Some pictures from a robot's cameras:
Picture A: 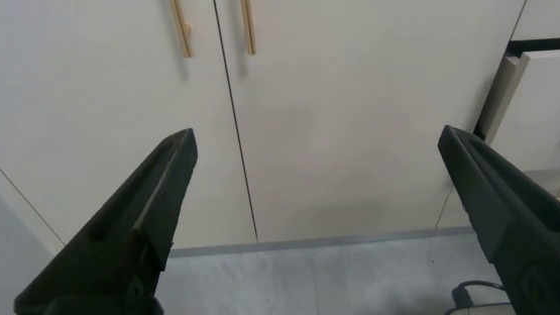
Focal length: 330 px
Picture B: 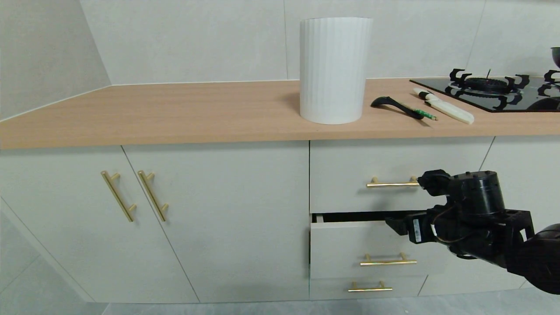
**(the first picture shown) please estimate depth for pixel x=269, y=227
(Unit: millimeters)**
Approx. 703 mm.

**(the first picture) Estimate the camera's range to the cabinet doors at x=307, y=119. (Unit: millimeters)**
Approx. 518 mm.

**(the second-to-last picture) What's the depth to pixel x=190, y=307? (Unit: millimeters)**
Approx. 756 mm.

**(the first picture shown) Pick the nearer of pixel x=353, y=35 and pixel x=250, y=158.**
Pixel x=353, y=35.

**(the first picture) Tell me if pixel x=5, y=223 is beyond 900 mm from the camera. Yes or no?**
No.

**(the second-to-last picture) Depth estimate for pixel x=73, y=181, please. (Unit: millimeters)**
Approx. 576 mm.

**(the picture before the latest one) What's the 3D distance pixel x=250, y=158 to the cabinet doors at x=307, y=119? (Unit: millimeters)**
Approx. 121 mm.

